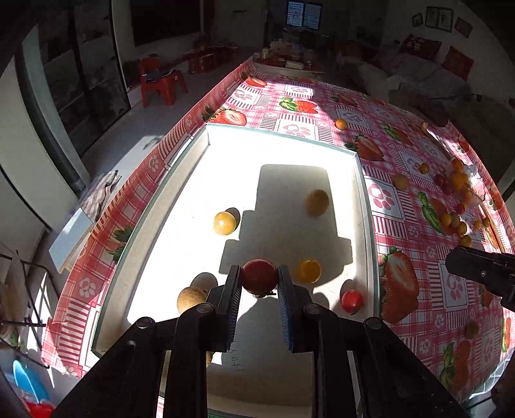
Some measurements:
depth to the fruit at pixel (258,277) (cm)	11
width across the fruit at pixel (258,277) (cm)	2
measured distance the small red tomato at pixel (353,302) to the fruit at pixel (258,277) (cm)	9
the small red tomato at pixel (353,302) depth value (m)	0.14
